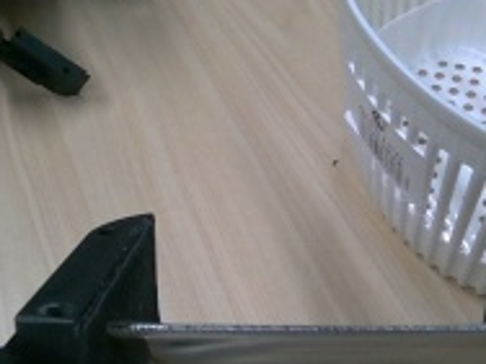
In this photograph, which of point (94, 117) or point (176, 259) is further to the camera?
point (94, 117)

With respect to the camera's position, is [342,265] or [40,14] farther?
[40,14]

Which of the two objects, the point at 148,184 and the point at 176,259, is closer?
the point at 176,259

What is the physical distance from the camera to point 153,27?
33.1 centimetres

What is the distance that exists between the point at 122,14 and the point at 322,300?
213 mm

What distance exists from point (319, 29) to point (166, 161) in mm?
113

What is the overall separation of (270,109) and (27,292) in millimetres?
142

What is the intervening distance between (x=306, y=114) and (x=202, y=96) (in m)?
0.056

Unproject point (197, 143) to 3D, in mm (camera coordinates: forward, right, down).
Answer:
(280, -22, -19)

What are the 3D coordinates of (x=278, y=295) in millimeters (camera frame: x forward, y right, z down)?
(231, 15, 47)

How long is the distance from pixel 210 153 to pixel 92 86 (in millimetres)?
84

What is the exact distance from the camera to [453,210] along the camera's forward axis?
0.636ft

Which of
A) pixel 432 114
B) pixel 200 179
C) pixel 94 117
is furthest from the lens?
pixel 94 117

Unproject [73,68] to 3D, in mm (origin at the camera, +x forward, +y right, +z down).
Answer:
(288, -84, -57)

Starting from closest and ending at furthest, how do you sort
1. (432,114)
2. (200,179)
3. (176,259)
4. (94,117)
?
1. (432,114)
2. (176,259)
3. (200,179)
4. (94,117)

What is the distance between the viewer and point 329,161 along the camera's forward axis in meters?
0.263

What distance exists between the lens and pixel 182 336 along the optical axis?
2.69 inches

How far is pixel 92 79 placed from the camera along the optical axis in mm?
315

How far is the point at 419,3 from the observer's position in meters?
0.264

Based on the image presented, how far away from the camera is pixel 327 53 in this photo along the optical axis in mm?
300

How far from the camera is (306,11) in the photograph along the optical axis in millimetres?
320

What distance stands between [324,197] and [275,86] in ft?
0.235

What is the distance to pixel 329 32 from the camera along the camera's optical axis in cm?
30.9
